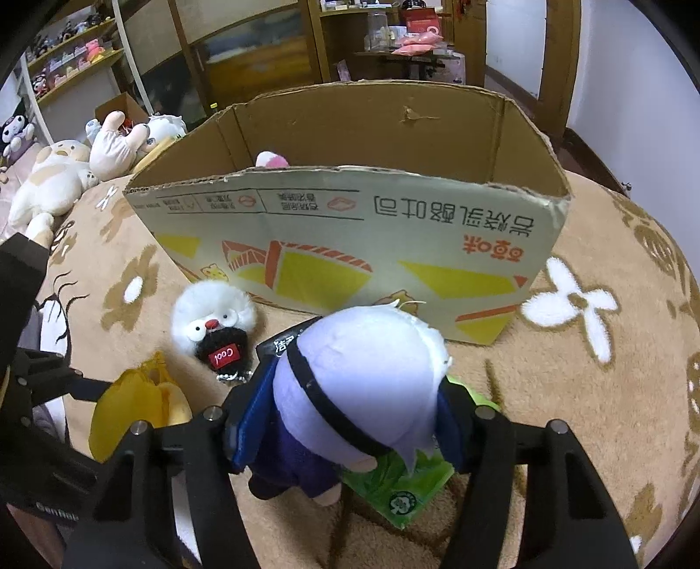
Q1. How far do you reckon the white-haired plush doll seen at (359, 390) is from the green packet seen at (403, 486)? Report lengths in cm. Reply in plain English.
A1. distance from the white-haired plush doll seen at (359, 390) to the green packet seen at (403, 486) is roughly 5.9cm

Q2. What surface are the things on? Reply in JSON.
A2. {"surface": "soft tan fabric with a floral pattern"}

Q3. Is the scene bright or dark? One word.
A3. Bright

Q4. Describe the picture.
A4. A black gripper holds a plush toy with pale lavender hair in front of a cardboard box on a tan floral cover, with other soft toys and small items around it.

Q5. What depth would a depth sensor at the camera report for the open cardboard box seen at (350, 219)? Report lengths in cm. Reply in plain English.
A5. In this image, the depth of the open cardboard box seen at (350, 219) is roughly 9.8cm.

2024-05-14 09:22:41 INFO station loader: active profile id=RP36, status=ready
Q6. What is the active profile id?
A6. It is RP36

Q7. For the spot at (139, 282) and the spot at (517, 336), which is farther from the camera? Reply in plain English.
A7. Comparing the spot at (517, 336) and the spot at (139, 282), the more distant object is the spot at (139, 282).

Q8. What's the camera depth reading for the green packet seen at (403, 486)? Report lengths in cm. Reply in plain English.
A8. In this image, the depth of the green packet seen at (403, 486) is roughly 9.3cm.

